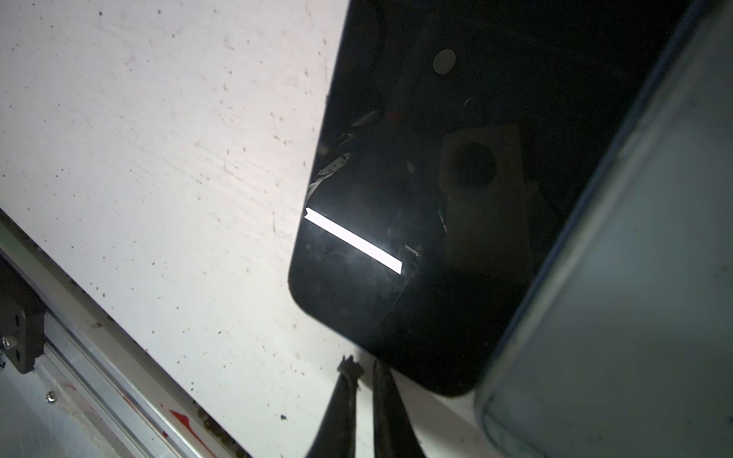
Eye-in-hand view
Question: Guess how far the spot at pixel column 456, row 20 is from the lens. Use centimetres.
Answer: 6.2cm

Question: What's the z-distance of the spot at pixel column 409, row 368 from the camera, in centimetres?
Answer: 8.5cm

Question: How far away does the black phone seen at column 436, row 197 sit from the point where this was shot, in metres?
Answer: 0.073m

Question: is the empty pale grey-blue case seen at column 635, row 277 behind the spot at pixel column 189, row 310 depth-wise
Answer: no

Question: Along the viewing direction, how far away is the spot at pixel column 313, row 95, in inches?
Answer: 3.5in

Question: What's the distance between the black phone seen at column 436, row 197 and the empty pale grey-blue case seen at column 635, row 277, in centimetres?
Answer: 5.1cm

